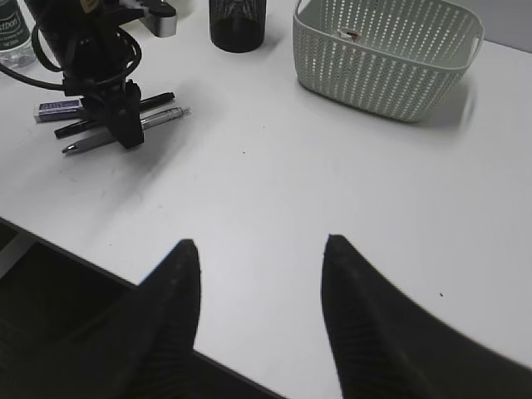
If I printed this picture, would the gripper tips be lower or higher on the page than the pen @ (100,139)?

lower

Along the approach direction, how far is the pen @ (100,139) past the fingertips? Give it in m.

0.328 meters

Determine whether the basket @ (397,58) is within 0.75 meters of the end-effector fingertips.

yes

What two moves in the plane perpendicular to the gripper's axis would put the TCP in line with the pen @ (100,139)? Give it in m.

left by 0.170 meters, down by 0.066 meters

